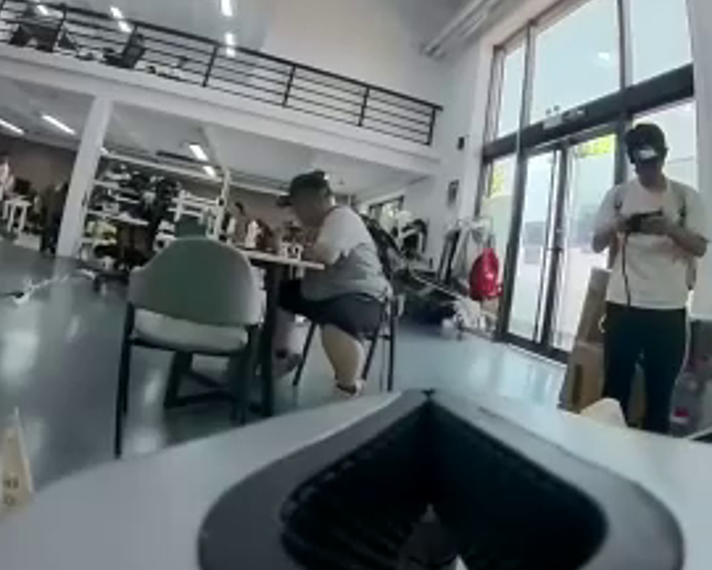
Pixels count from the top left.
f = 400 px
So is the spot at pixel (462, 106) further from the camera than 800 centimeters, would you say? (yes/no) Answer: no
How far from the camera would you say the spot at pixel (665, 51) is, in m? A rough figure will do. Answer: 2.51 meters, roughly.
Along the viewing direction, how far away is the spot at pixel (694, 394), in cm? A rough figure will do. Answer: Close to 168 centimeters.
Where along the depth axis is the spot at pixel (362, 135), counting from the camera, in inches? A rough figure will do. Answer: It's 236 inches away.
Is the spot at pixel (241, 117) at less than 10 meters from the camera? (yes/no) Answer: yes
